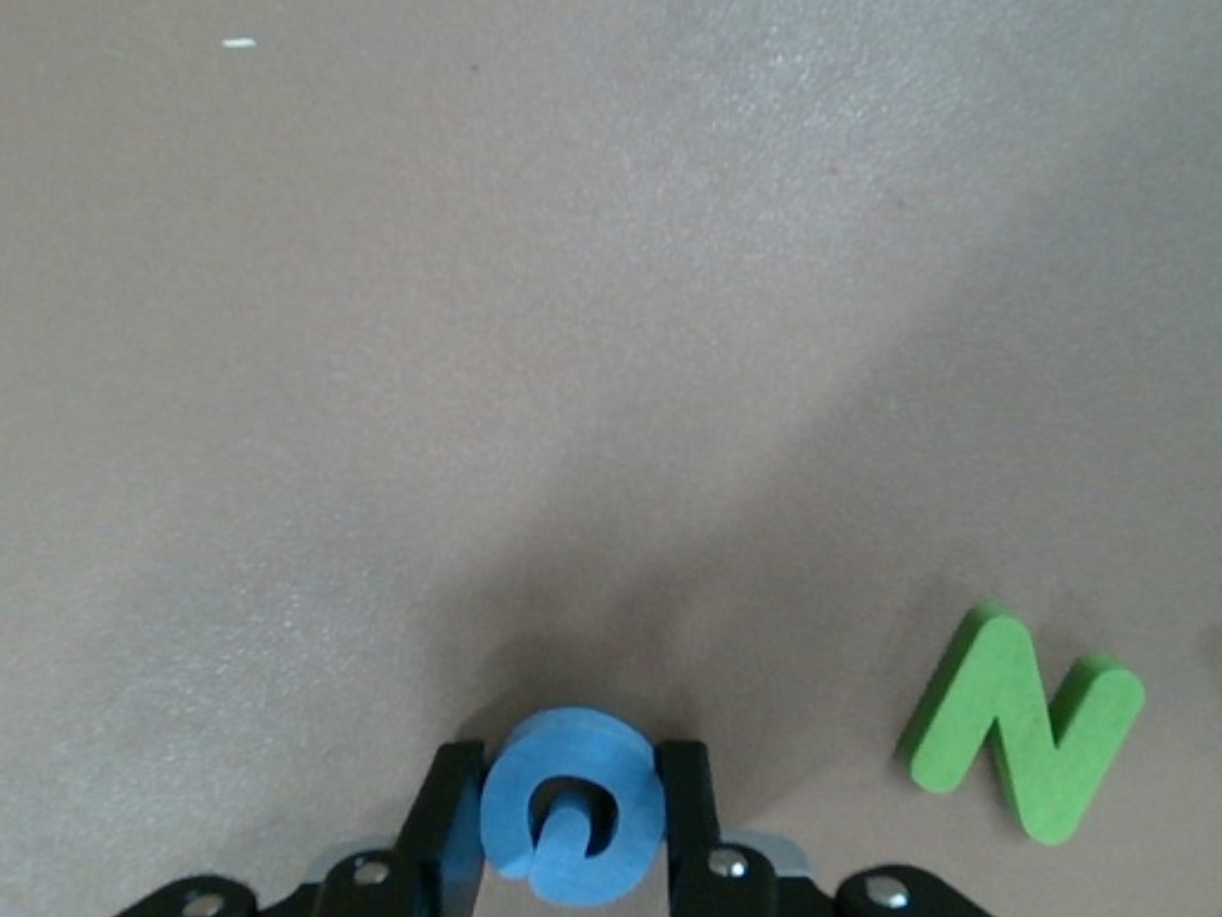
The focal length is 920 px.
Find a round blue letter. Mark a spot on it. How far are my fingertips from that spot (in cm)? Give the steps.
Where the fingertips would meet: at (569, 790), depth ≈ 16.4 cm
Round blue letter: at (564, 806), depth ≈ 15.2 cm
Forward = object depth − fingertip depth = 15.2 − 16.4 = -1.2 cm
Right of the fingertips ≈ 0.0 cm
Down from the fingertips ≈ -0.1 cm
Total distance = √(forward² + right² + down²) = √((-1.2)² + 0.0² + (-0.1)²) = 1.2 cm
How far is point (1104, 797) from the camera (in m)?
0.16
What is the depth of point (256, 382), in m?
0.15
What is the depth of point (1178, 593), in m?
0.15
